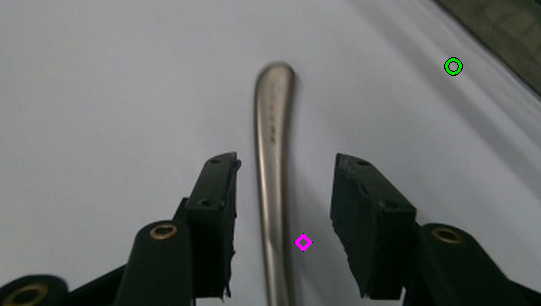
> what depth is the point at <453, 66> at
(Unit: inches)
5.8 inches
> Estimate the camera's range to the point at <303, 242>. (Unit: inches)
5.2 inches
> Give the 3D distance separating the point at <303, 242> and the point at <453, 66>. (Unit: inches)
4.0 inches
